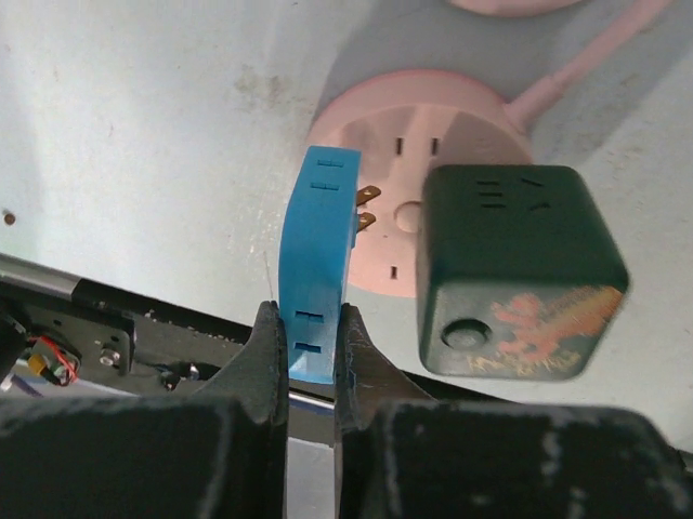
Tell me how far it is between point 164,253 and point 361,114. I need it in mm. About 158 mm.
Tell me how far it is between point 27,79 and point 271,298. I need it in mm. About 166 mm.
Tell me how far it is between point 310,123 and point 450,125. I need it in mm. About 65 mm.
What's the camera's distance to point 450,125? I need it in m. About 0.165 m.
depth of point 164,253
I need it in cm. About 26.7 cm.
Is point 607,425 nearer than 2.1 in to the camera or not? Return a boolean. True
